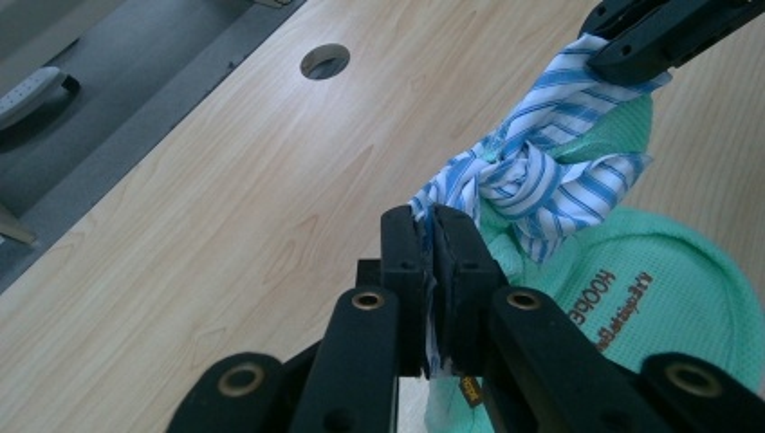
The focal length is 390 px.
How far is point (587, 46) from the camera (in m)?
0.131
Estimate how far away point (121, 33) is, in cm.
151.5
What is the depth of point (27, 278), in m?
0.316
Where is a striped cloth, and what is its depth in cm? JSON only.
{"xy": [553, 197], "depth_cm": 12.0}
